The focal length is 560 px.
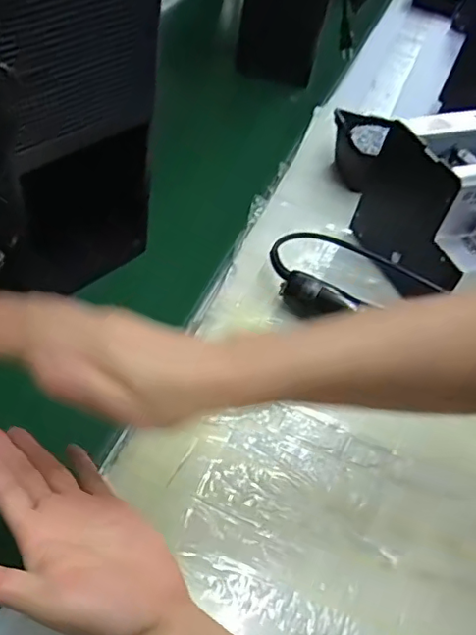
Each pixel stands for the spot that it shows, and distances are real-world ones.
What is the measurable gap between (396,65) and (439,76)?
10.1 cm

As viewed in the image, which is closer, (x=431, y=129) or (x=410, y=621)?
(x=410, y=621)

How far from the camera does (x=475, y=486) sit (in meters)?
0.514

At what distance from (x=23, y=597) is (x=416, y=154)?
0.579 m

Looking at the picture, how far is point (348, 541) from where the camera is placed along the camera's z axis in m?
0.453

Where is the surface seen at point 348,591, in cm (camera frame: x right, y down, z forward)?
(8.7, 21.3, 41.8)

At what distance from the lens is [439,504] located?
0.493 meters

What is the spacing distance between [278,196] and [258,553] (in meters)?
0.520

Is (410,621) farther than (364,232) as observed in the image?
No

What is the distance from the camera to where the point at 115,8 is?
530mm

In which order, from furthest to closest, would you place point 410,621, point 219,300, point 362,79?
point 362,79
point 219,300
point 410,621

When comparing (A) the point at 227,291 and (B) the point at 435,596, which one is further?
(A) the point at 227,291

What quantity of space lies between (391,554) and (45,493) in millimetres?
289

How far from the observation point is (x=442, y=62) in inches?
50.26

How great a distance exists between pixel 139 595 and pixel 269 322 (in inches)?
15.29

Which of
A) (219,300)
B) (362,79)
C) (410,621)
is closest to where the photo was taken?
(410,621)

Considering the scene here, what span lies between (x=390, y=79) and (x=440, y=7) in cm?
43.4

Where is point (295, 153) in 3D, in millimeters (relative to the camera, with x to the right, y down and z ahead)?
(79, -232, 925)

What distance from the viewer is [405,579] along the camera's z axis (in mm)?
437

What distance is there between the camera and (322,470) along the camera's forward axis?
1.643ft

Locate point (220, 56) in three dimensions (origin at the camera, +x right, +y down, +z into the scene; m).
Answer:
(-0.055, -0.601, 1.500)

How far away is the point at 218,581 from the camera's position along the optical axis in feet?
1.314

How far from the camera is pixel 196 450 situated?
1.597ft
